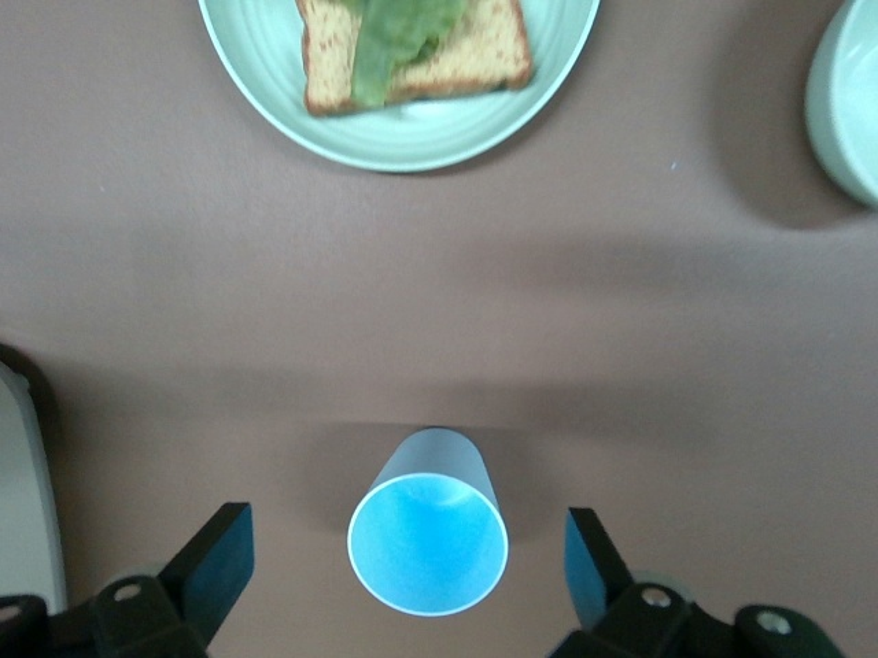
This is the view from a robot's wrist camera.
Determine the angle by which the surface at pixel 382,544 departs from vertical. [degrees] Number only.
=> 4
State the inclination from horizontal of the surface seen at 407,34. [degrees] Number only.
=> 13
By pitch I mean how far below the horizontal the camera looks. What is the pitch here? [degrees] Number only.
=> 78
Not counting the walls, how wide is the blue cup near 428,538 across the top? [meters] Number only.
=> 0.073
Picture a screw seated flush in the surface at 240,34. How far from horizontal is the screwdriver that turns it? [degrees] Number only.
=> 59
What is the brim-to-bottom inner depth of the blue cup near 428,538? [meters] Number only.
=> 0.079
